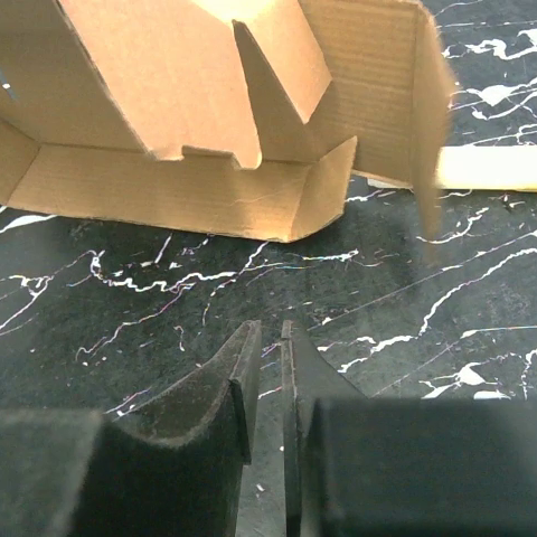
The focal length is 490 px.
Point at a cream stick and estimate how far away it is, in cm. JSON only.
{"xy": [523, 168], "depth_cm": 23.8}
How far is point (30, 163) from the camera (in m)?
0.29
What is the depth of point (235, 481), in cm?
10.7
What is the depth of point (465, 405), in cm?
3.4
